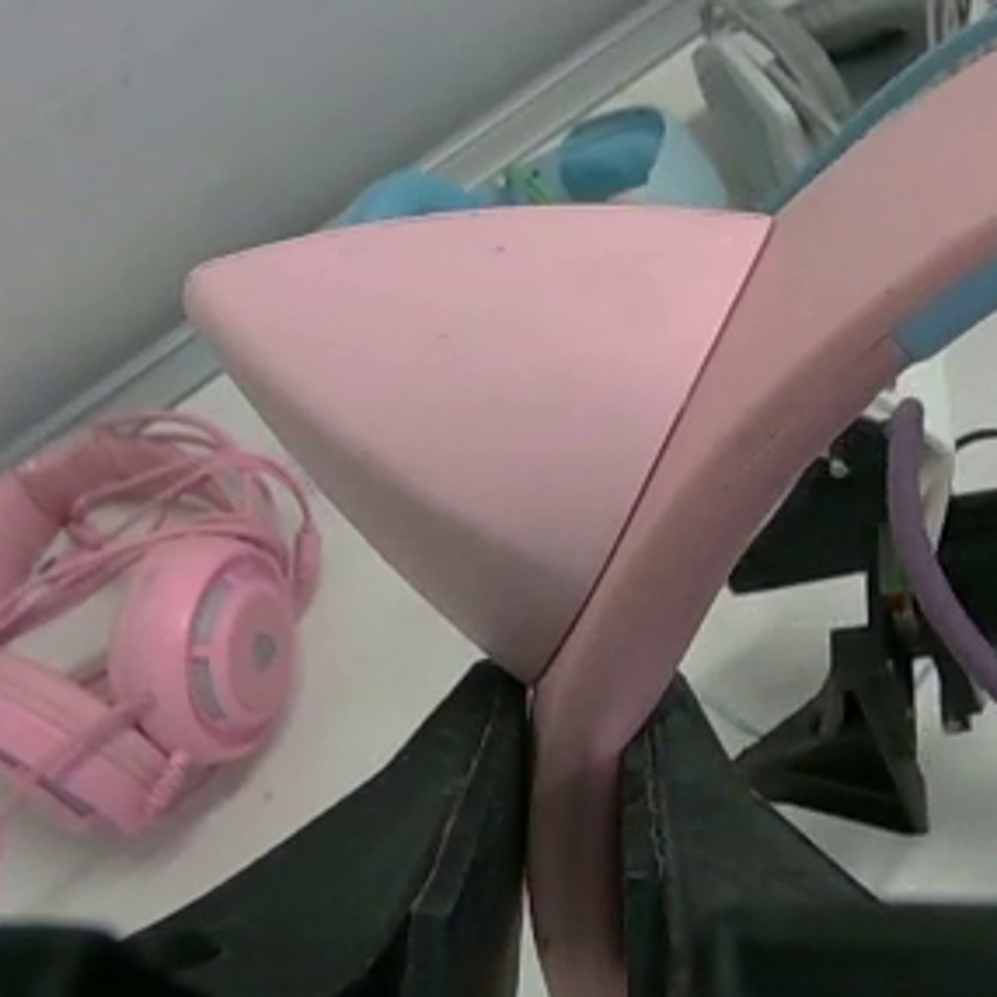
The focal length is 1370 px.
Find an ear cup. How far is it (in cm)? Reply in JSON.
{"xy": [203, 653], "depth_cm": 56.9}
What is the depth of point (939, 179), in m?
0.104
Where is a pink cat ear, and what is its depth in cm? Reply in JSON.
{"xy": [472, 381], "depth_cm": 11.8}
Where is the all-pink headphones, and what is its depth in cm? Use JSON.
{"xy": [102, 747], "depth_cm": 55.6}
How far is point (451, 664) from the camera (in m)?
0.654
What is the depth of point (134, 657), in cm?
55.9
